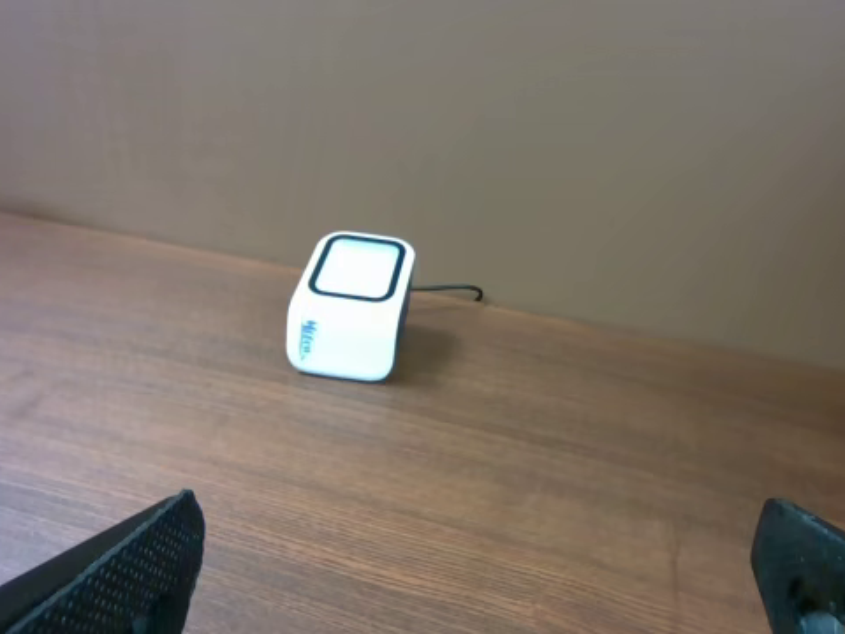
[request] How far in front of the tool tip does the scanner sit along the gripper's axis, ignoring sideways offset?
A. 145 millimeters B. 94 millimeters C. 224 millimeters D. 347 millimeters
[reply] D. 347 millimeters
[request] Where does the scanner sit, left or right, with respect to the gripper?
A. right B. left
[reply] B. left
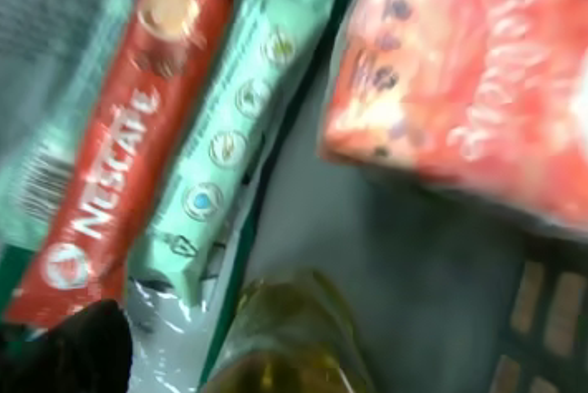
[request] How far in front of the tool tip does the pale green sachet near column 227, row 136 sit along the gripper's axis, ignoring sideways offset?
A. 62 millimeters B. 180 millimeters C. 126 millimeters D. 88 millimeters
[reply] D. 88 millimeters
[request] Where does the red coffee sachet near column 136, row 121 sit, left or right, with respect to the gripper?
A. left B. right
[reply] A. left
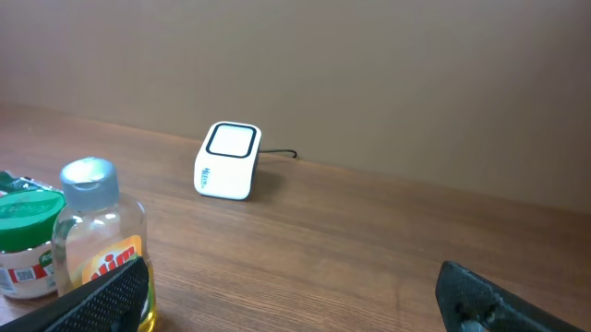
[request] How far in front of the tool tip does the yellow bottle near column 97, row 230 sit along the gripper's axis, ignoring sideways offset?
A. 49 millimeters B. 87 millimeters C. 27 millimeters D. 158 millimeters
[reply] B. 87 millimeters
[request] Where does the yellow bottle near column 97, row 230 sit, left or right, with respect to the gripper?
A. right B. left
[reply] B. left
